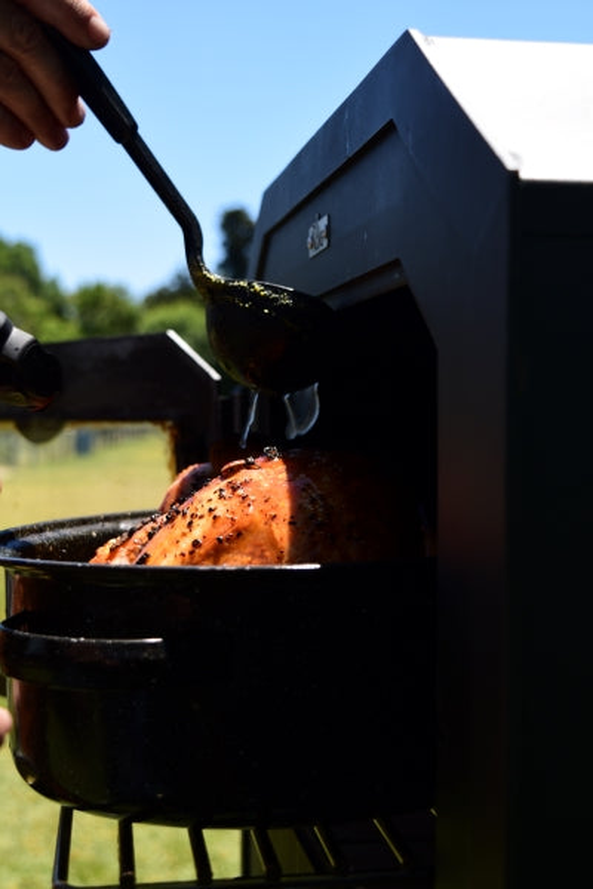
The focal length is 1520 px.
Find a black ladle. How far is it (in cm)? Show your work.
Pixel: (232, 307)
Edges: (48, 28), (315, 414)
Size in the image = sqrt((315 - 48)^2 + (414 - 28)^2) = 469 px
Actual size: about 27.8 cm
Depth = focal length * actual size / size in the image = 1520 * 27.8 / 469 = 90.1 cm
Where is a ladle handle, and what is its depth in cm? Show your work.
Pixel: (126, 137)
Edges: (49, 27), (200, 264)
Size in the image = sqrt((200 - 49)^2 + (264 - 27)^2) = 281 px
Actual size: about 16.1 cm
Depth = focal length * actual size / size in the image = 1520 * 16.1 / 281 = 87.1 cm
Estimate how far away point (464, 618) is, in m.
0.652
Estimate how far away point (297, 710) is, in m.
0.698
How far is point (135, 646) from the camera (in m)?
0.684
